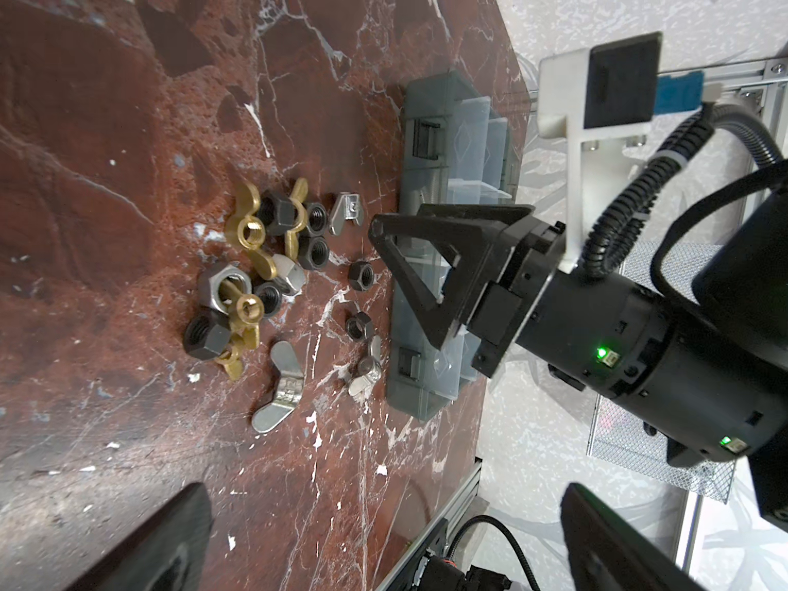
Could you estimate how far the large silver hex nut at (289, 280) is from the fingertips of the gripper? around 13.4 centimeters
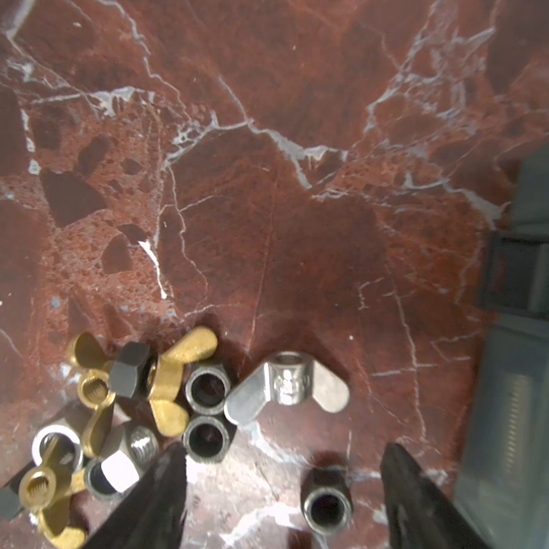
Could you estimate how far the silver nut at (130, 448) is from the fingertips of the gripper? around 7.5 centimeters
